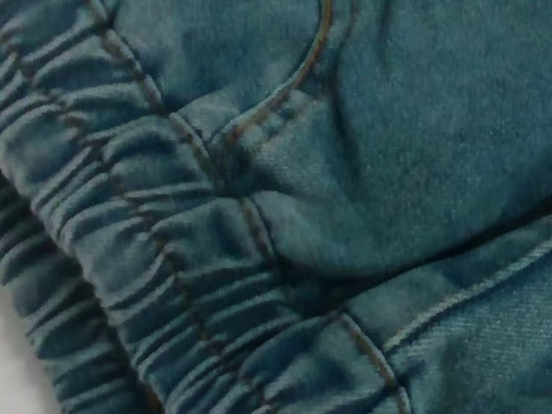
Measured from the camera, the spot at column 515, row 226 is 0.244 meters away.
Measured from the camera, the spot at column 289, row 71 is 0.251 meters away.
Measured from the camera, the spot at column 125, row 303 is 0.208 meters away.
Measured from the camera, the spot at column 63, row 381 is 0.213 meters away.
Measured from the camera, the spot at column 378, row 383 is 0.211 meters away.
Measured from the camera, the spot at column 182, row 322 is 0.211 meters away.
